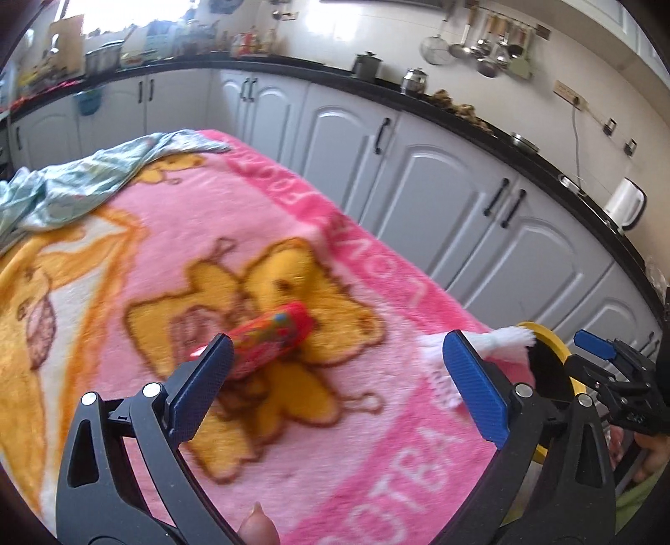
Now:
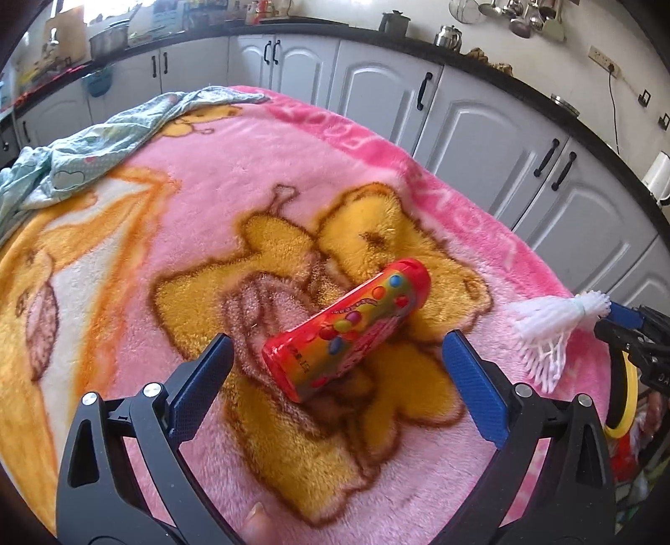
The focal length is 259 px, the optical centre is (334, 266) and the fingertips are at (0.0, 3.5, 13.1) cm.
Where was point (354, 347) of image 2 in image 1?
[243, 358]
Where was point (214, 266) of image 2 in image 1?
[169, 299]
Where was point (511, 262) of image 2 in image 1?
[417, 302]
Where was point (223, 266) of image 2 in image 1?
[175, 299]
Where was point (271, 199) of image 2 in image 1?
[214, 250]
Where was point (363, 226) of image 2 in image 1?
[278, 274]
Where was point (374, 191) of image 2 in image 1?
[293, 245]
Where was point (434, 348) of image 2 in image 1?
[318, 369]
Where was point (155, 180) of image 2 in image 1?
[131, 225]
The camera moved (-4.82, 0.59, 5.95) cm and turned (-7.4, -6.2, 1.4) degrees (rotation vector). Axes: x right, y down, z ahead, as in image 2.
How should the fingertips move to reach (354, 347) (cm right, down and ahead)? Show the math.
Match in image 1: (243, 358)
Lens distortion: too large to triangulate
Depth by eye: about 10.4 cm
Right of the camera = (x - centre x) * depth / focal length = (354 - 334) * 10.4 / 259 = 0.8 cm
Down from the camera = (y - centre y) * depth / focal length = (347 - 266) * 10.4 / 259 = 3.3 cm
From the fingertips = (right, down, depth) - fingertips = (0.8, 3.3, 10.4) - (0.0, 3.5, 13.1) = (0.8, -0.2, -2.7) cm
Between the fingers? maybe
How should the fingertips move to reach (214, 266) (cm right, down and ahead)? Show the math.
Match in image 1: (169, 299)
Lens distortion: too large to triangulate
Depth by eye: about 14.8 cm
Right of the camera: about -7.5 cm
Down from the camera: about 0.0 cm
From the fingertips = (right, down, depth) - fingertips = (-7.5, 0.0, 14.8) - (0.0, 3.5, 13.1) = (-7.5, -3.5, 1.7) cm
Between the fingers? no
